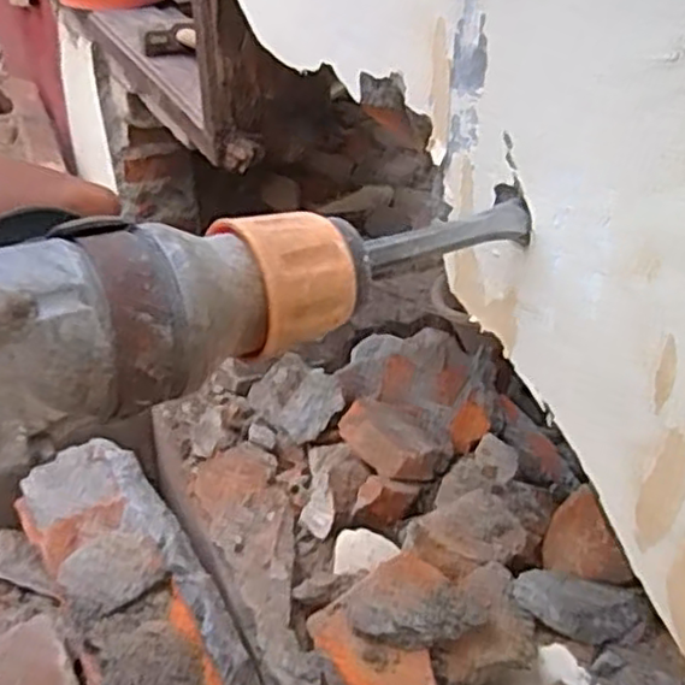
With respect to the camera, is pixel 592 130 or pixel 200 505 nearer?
pixel 592 130

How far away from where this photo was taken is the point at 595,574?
0.780 metres

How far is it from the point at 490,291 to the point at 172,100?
673mm

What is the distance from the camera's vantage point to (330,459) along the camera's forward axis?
977 mm

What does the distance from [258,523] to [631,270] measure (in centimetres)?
69.5

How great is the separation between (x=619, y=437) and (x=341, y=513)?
57.0 cm

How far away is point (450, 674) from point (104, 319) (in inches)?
24.17

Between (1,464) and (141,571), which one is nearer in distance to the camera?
(1,464)

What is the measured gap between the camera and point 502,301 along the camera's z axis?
1.458ft

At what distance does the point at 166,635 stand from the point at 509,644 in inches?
14.05

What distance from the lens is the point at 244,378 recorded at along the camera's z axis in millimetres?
1173

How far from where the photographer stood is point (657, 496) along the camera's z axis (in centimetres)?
37.4

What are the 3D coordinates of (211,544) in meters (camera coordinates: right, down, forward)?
(-0.138, 0.220, 0.975)

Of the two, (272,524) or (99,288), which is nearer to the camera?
(99,288)

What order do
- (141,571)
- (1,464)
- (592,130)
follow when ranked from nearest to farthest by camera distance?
(1,464), (592,130), (141,571)

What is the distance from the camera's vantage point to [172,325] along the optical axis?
0.876 ft

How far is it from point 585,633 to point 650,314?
18.12 inches

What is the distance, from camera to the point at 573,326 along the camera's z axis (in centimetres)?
39.7

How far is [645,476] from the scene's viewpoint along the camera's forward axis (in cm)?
37.6

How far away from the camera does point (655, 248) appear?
322 mm

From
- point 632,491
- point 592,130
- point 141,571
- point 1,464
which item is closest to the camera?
point 1,464

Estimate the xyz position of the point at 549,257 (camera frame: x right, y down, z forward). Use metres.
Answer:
(0.107, -0.044, 0.394)

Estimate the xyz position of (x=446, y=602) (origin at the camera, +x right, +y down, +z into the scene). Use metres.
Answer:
(0.098, 0.229, 0.747)
